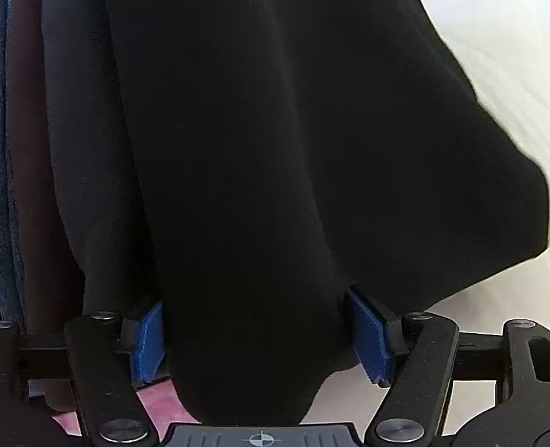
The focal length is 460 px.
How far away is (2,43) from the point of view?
0.574ft

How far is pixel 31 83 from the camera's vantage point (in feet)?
0.53

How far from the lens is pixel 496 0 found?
1.858 feet

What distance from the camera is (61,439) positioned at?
0.05 metres

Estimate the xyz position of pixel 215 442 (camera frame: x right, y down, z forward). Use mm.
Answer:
(-8, 29, 57)

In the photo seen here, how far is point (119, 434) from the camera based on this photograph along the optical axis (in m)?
0.06

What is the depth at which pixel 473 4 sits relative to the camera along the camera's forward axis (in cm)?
57.7

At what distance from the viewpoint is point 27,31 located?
0.16 metres

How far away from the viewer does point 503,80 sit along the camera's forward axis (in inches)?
18.44

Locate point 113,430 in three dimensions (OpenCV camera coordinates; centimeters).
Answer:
(-2.2, 2.9, 5.8)

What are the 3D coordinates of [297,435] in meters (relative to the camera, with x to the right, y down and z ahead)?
(0.003, 0.029, 0.059)

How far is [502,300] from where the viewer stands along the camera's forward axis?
32.1 centimetres
